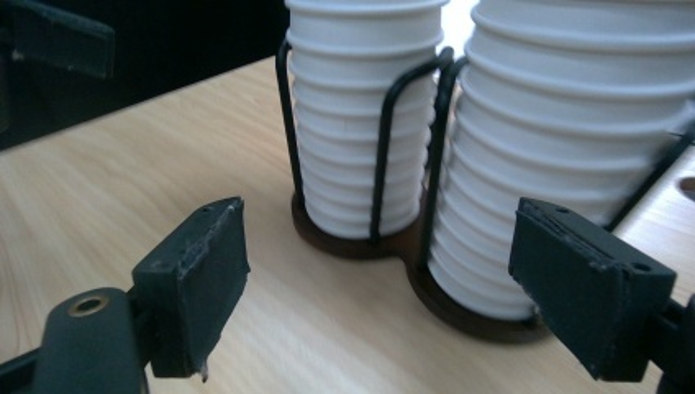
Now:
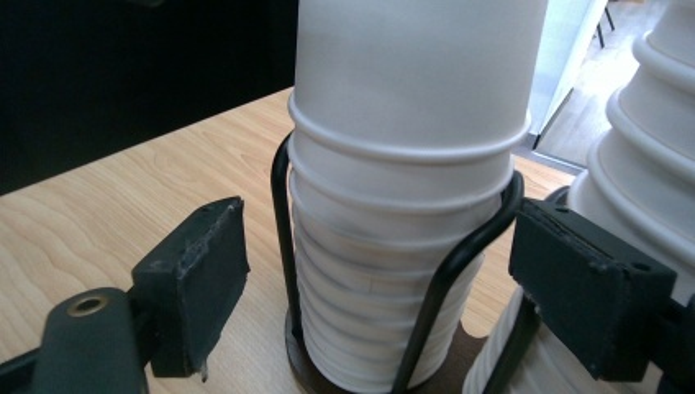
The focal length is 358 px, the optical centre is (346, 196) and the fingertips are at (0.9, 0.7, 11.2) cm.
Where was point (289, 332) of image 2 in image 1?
[295, 207]
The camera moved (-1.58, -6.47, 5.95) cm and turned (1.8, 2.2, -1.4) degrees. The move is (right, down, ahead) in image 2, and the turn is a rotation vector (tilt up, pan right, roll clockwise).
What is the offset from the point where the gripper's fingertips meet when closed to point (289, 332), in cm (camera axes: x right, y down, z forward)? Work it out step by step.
Match in image 1: (295, 207)
Lens distortion: small
With the camera's turn undone = (295, 207) rotated by (-1.8, -2.2, 1.4) degrees = (280, 217)
Parallax in y = 217 - 332 = -115 px
Pixels from centre = 217 - 196 = 21 px
Depth = (focal length * move down - pixels from centre * move ahead) / parallax = (358 * (-6.47) - 21 * 5.95) / (-115) = (-2316.26 - 124.95) / (-115) = -2441.21 / (-115) = 21.2 cm
Right of the camera = (x - centre x) * depth / focal length = (289 - 346) * 21.2 / 358 = -3.4 cm
Down from the camera = (y - centre y) * depth / focal length = (332 - 196) * 21.2 / 358 = 8.1 cm
Offset = (right, down, depth) - fingertips = (-3.4, 8.1, 21.2) - (0.9, 0.7, 11.2) = (-4.3, 7.4, 10.0) cm
Between the fingers? no
